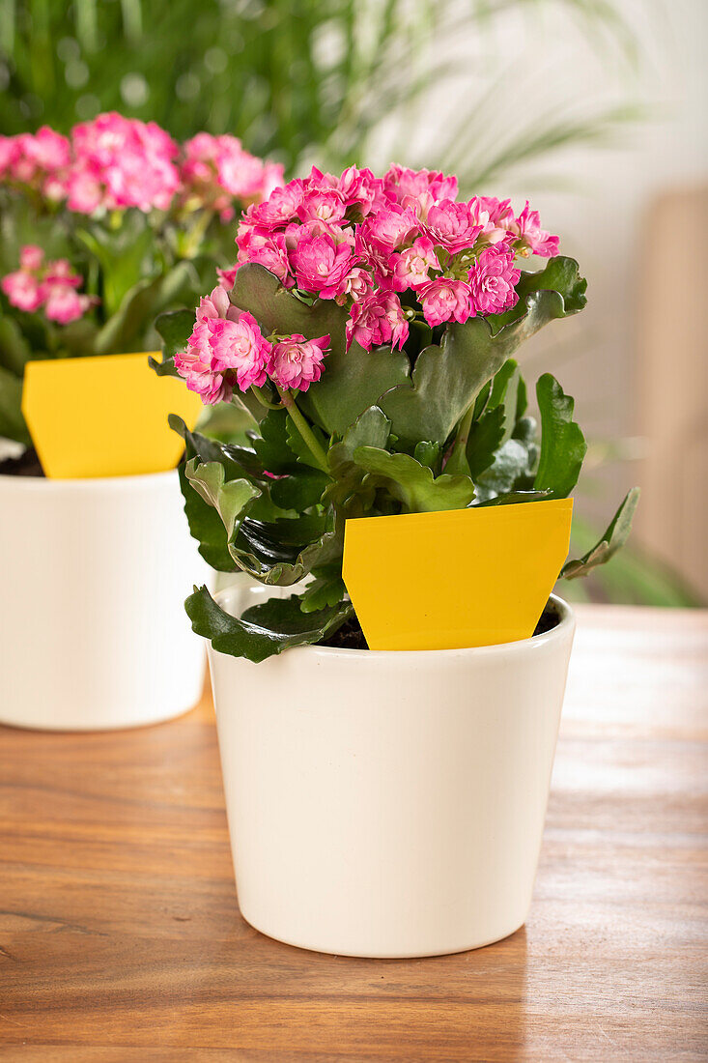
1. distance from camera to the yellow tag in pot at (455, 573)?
628 millimetres
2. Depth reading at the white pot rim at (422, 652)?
627 millimetres
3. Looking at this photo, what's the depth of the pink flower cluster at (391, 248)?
605 millimetres
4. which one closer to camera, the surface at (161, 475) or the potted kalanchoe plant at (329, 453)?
the potted kalanchoe plant at (329, 453)
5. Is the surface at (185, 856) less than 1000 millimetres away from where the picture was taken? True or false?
true
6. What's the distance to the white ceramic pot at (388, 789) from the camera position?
637 millimetres
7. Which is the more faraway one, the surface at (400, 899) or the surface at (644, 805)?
the surface at (644, 805)
